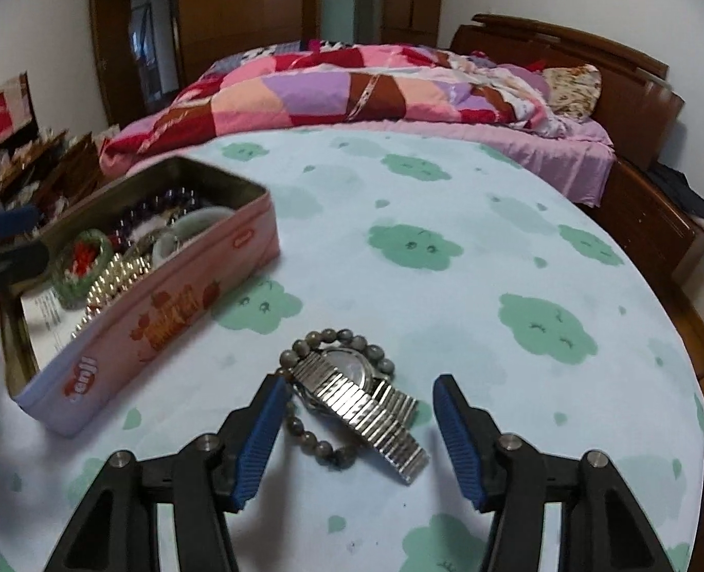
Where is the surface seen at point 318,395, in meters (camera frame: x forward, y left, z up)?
(0.124, 0.014, -0.045)

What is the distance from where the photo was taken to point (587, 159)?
3.117 feet

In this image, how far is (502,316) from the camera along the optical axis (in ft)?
0.56

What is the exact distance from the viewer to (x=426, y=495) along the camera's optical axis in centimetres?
10.8

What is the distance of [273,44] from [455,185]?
317.8cm

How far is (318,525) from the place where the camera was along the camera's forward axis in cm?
9.9

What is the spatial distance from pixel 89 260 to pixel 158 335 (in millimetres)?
118

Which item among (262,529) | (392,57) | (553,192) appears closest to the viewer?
(262,529)

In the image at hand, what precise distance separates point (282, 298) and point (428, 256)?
3.90 inches

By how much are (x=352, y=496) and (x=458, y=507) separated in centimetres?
4.5

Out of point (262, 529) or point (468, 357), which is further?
point (468, 357)

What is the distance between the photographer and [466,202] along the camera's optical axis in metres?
0.25

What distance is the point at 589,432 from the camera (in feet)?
0.38

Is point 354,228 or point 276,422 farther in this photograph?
point 354,228

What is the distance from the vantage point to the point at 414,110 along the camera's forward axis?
841 millimetres

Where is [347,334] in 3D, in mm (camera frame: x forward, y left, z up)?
(154, 2, -24)

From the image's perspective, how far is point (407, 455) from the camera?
0.11 meters

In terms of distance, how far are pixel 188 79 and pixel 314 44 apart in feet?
5.41

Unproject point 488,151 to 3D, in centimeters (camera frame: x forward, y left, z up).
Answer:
(32.9, -16.2, 16.3)

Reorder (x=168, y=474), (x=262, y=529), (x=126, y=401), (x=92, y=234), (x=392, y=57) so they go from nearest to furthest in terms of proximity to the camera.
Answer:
1. (x=168, y=474)
2. (x=262, y=529)
3. (x=126, y=401)
4. (x=92, y=234)
5. (x=392, y=57)

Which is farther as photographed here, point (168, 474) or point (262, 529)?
point (262, 529)

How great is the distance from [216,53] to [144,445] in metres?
3.38

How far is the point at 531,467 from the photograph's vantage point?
0.197ft
